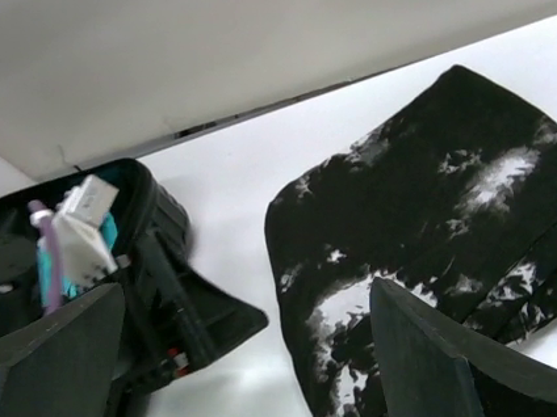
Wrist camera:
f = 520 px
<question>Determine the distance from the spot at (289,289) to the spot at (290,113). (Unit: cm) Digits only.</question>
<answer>29.8</answer>
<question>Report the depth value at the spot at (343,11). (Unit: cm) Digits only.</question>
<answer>60.5</answer>
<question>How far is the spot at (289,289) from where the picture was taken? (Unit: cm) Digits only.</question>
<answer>46.9</answer>
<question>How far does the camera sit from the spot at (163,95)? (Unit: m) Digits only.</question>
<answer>0.756</answer>
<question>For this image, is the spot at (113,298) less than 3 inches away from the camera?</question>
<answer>no</answer>
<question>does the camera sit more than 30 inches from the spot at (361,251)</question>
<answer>no</answer>
